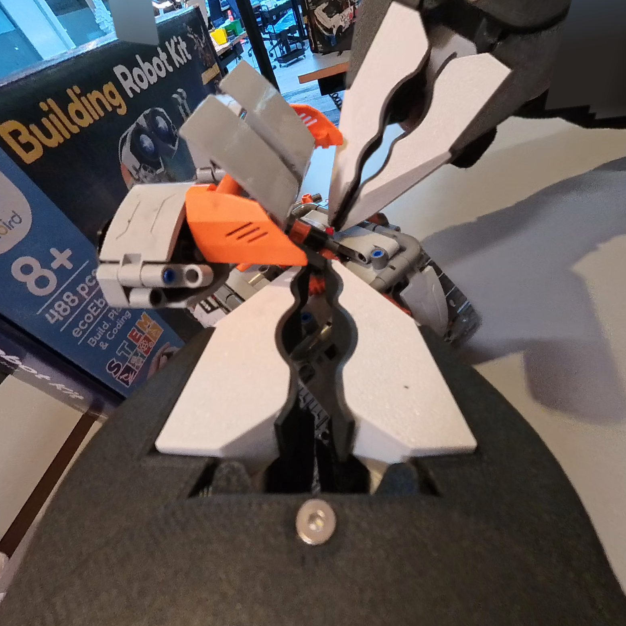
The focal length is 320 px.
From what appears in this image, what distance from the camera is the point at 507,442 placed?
65 mm

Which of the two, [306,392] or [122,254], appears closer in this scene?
[122,254]

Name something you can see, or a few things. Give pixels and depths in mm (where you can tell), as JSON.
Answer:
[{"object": "dark blue kit box", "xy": [71, 112], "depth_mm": 183}, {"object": "orange gear", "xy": [315, 285]}, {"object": "white table", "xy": [559, 454]}]

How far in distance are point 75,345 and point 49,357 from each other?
0.045 ft

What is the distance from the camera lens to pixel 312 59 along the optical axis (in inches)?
59.87

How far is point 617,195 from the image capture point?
11.13 inches

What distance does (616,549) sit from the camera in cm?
15.2

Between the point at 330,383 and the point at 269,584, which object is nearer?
the point at 269,584

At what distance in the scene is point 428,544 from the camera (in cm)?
4.8

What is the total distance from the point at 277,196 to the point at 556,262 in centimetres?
25.9

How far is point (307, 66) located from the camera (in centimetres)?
145.8

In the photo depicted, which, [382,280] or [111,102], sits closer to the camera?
[382,280]

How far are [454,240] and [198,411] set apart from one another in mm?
301

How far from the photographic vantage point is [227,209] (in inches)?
4.02

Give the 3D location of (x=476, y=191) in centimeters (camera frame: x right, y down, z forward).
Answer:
(18.0, -13.4, 34.6)

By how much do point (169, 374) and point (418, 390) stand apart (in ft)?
0.196

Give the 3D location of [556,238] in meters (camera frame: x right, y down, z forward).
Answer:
(0.212, -0.065, 0.273)

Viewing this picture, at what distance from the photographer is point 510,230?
29.6cm
